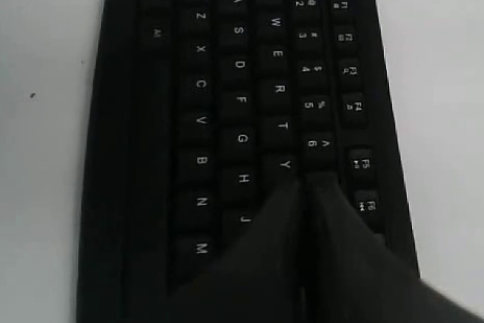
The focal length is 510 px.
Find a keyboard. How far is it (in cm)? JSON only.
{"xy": [240, 82], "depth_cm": 25.2}
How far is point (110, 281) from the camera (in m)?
0.216
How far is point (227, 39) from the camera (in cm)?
25.9
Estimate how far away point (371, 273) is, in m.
0.075
